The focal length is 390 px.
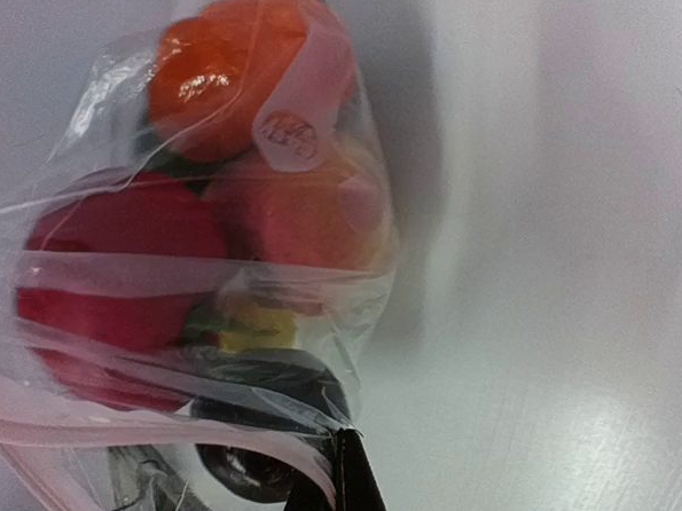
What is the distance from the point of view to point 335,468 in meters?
0.076

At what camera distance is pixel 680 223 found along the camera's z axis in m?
0.130

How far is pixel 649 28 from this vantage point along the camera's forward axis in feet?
0.424

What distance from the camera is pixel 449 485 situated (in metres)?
0.198
